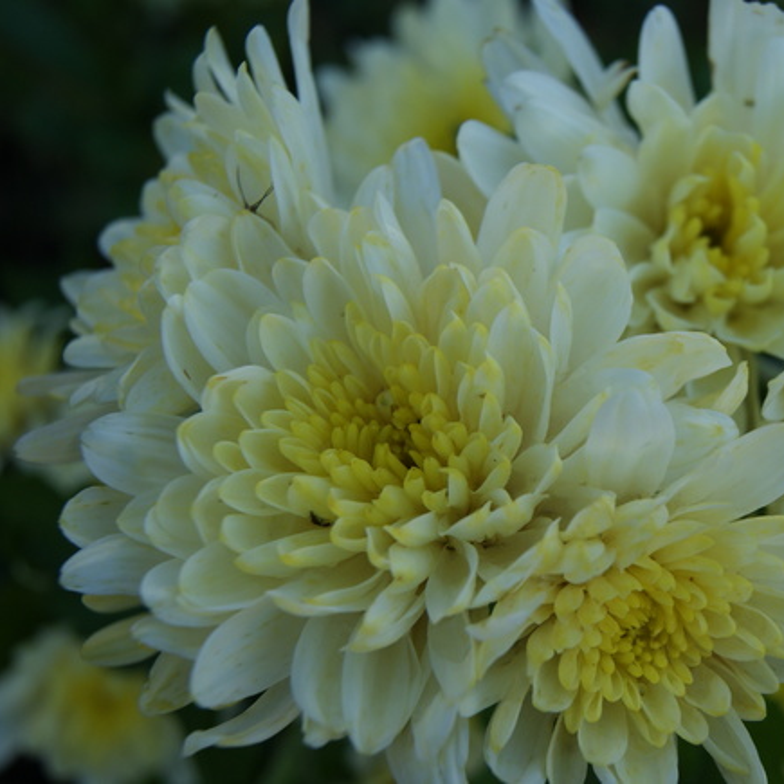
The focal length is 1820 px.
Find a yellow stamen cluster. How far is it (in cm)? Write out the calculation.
Location: (640, 635)
Edges: (534, 696), (747, 579)
Apparent size = √((747 − 534)² + (696 − 579)²) = 243 px
Physical size ≈ 2.3 cm
Depth = focal length × physical size ÷ apparent size = 1820 × 2.3 ÷ 243 = 17.2 cm
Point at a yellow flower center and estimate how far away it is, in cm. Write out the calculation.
Location: (379, 438)
Edges: (199, 449), (516, 424)
Apparent size = √((516 − 199)² + (449 − 424)²) = 318 px
Physical size ≈ 3.0 cm
Depth = focal length × physical size ÷ apparent size = 1820 × 3.0 ÷ 318 = 17.2 cm
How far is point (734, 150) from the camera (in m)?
0.19
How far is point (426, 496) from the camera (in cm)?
17.1
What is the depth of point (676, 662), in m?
0.17
